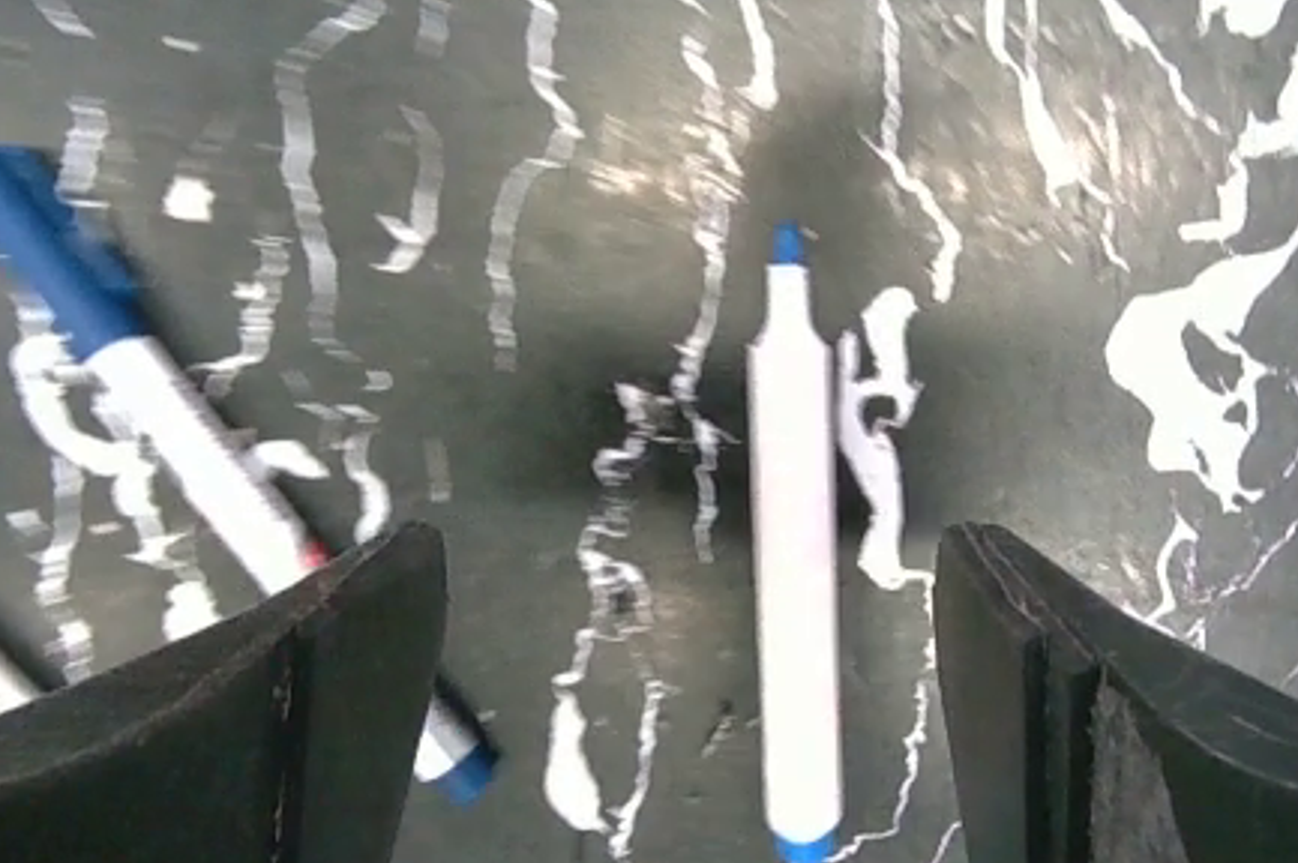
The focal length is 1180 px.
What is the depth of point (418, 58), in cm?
19.6
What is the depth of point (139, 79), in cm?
19.9
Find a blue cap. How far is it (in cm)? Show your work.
Position in the image: (1, 187)
Edge pixels: (13, 266), (76, 216)
Size in the image = sqrt((76 - 13)^2 + (266 - 216)^2) = 80 px
True size ≈ 1.3 cm
Depth = focal length * true size / size in the image = 1180 * 1.3 / 80 = 19.2 cm
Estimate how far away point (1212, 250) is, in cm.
19.5
